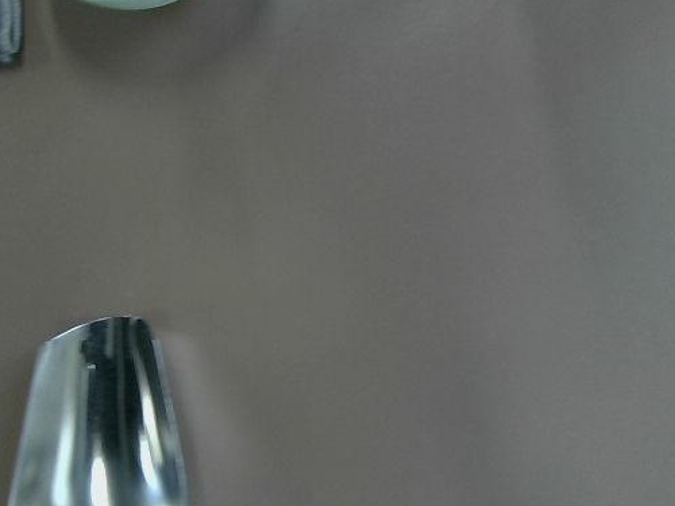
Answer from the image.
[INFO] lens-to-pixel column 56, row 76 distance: 0.357 m
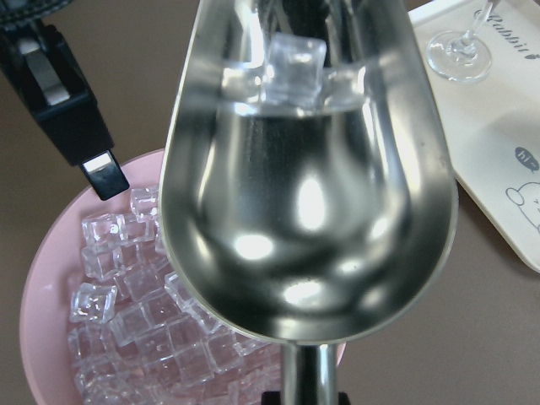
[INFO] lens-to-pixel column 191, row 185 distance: 0.189 m
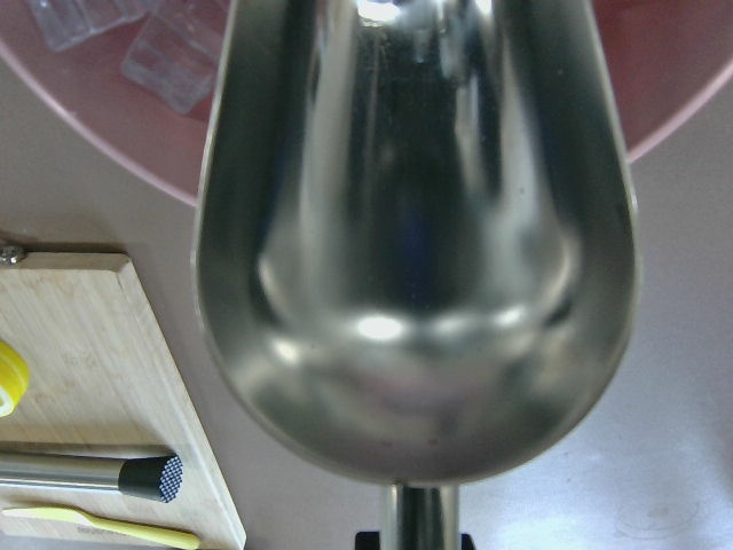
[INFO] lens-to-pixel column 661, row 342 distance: 0.303 m
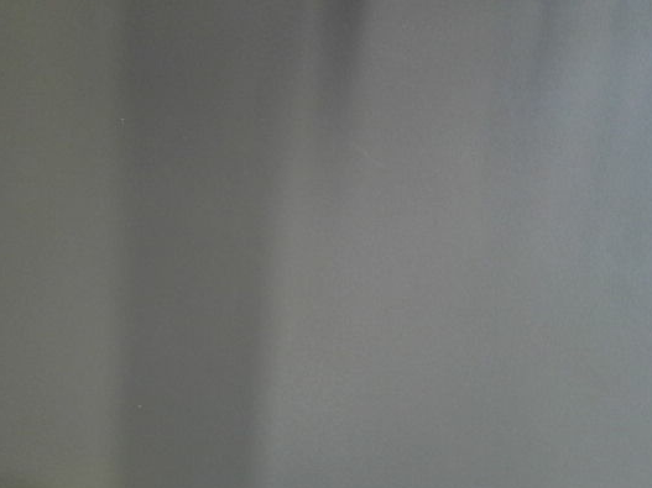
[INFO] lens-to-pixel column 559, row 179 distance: 0.328 m
